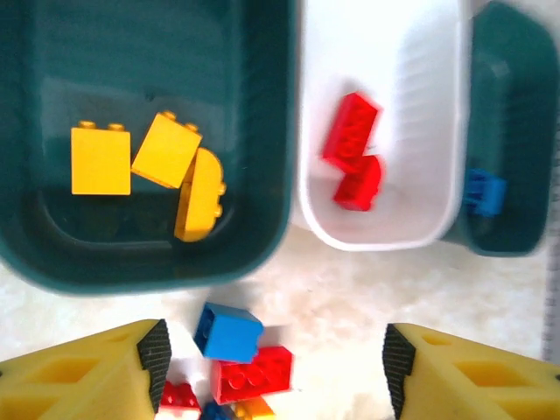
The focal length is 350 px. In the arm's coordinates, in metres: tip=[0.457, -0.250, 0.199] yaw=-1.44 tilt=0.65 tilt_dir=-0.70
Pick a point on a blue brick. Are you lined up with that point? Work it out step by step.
Blue brick: pixel (228, 332)
Where the gripper would land if lowered straight down: (165, 259)
Error right in the image ≈ 0.045 m
Error up in the image ≈ -0.058 m
Image right, in the arm's axes = (cos(yaw), sin(yaw)) = (cos(-1.44), sin(-1.44)) = (0.130, -0.991)
Image up, in the arm's axes = (-sin(yaw), cos(yaw)) = (0.991, 0.130)
Move = error right × image right + error up × image up = 0.045 × (0.130, -0.991) + (-0.058) × (0.991, 0.130) = (-0.052, -0.052) m
New position = tip + move = (0.457, -0.250) + (-0.052, -0.052) = (0.405, -0.302) m
Length of the move = √((-0.052)² + (-0.052)²) = 0.074 m
Lined up (within 0.02 m)? 0.074 ≥ 0.02, so no
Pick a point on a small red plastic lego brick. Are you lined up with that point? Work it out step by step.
Small red plastic lego brick: pixel (356, 114)
Where the gripper would land if lowered straight down: (165, 259)
Error right in the image ≈ 0.164 m
Error up in the image ≈ 0.115 m
Image right, in the arm's axes = (cos(yaw), sin(yaw)) = (cos(-1.44), sin(-1.44)) = (0.130, -0.991)
Image up, in the arm's axes = (-sin(yaw), cos(yaw)) = (0.991, 0.130)
Move = error right × image right + error up × image up = 0.164 × (0.130, -0.991) + 0.115 × (0.991, 0.130) = (0.135, -0.148) m
New position = tip + move = (0.457, -0.250) + (0.135, -0.148) = (0.592, -0.398) m
Length of the move = √(0.135² + (-0.148)²) = 0.200 m
Lined up (within 0.02 m)? 0.200 ≥ 0.02, so no
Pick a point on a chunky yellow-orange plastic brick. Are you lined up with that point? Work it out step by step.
Chunky yellow-orange plastic brick: pixel (168, 149)
Where the gripper would land if lowered straight down: (165, 259)
Error right in the image ≈ 0.002 m
Error up in the image ≈ 0.070 m
Image right, in the arm's axes = (cos(yaw), sin(yaw)) = (cos(-1.44), sin(-1.44)) = (0.130, -0.991)
Image up, in the arm's axes = (-sin(yaw), cos(yaw)) = (0.991, 0.130)
Move = error right × image right + error up × image up = 0.002 × (0.130, -0.991) + 0.070 × (0.991, 0.130) = (0.070, 0.007) m
New position = tip + move = (0.457, -0.250) + (0.070, 0.007) = (0.527, -0.243) m
Length of the move = √(0.070² + 0.007²) = 0.070 m
Lined up (within 0.02 m)? 0.070 ≥ 0.02, so no
